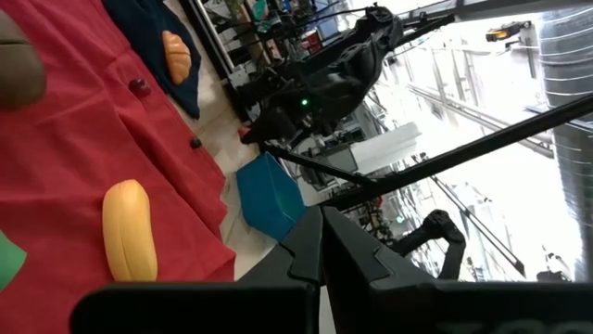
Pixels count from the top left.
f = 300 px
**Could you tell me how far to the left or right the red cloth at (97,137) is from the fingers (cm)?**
Close to 18.7 cm to the left.

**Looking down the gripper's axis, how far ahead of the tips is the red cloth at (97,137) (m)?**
It's 0.158 m.

